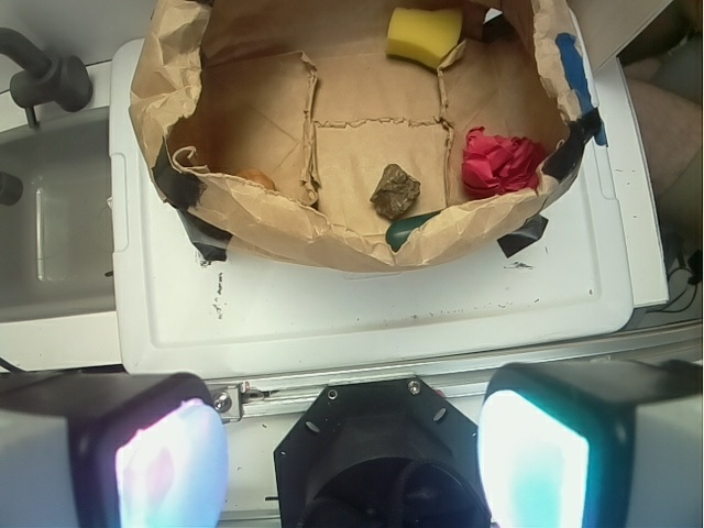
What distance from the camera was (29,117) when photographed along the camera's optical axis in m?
0.303

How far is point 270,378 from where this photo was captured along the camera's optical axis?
27.4 cm

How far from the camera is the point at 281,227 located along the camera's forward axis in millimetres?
161

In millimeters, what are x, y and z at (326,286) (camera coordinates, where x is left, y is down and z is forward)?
(7, 13, 279)

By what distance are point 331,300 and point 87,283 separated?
266 mm

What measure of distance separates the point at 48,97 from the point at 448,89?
0.338m

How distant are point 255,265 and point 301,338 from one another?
0.217 ft

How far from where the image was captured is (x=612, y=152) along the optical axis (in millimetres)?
281

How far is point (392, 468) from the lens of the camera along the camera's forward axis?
195 mm

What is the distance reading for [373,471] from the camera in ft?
0.642

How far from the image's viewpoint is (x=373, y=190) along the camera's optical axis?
0.278 m

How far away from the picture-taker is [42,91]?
0.282m

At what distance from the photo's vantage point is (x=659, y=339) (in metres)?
0.270

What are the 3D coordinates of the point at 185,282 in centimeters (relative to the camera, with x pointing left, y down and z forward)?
(11.7, 1.0, 28.2)

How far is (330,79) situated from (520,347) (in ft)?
0.846

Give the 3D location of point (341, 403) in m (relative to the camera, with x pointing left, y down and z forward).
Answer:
(-0.005, 0.096, 0.260)

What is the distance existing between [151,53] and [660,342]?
0.411m

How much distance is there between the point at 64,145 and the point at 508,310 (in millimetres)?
434
